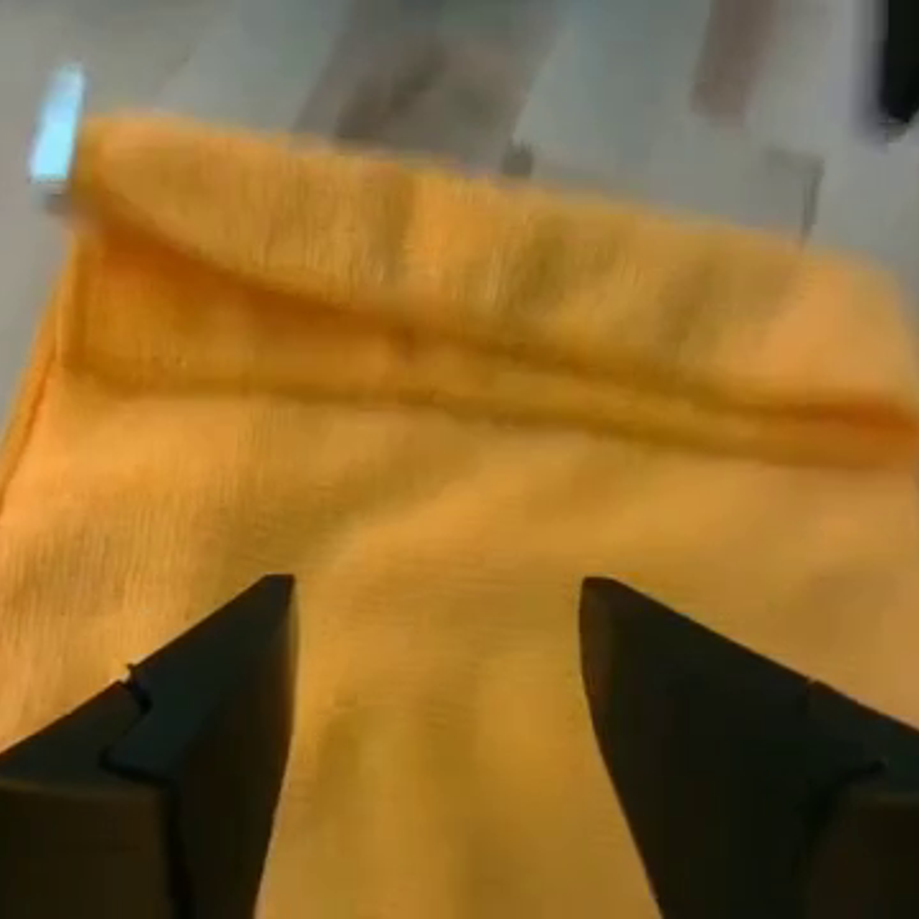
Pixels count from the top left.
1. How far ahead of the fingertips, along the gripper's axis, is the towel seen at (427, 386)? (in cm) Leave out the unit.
6.8
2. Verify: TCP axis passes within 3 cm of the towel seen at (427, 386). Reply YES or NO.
YES.
